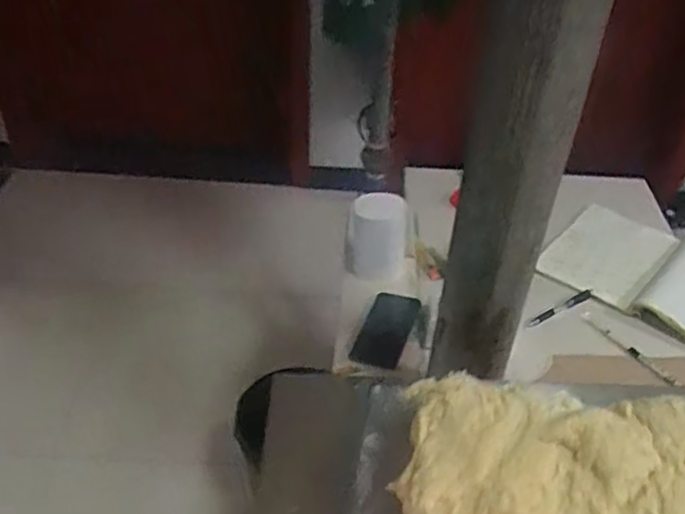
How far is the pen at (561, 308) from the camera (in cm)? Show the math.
Edges: (525, 327), (592, 291)
True size across the view ≈ 12.6 cm
Size in the image = √((592 - 525)² + (327 - 291)²) = 76 px
Focal length ≈ 670 px
Depth = focal length · true size / size in the image = 670 · 12.6 / 76 = 111.1 cm
